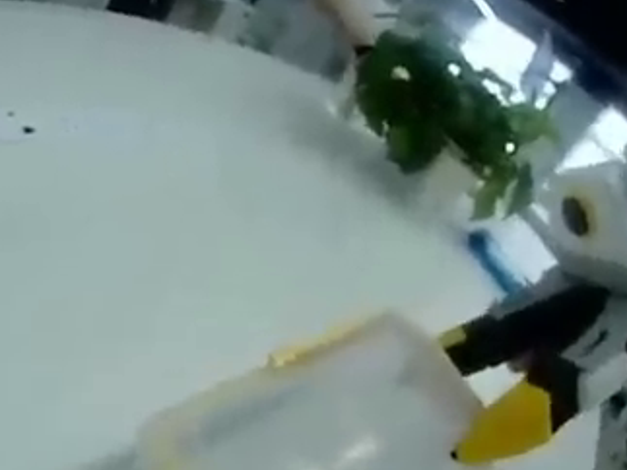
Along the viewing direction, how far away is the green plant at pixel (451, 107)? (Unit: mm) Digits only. 553
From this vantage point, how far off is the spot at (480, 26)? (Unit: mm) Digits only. 4909
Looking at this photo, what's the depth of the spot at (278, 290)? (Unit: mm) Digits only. 298
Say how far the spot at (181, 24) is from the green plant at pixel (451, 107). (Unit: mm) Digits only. 3092
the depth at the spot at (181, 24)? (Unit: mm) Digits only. 2942
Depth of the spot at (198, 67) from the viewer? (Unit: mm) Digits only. 653
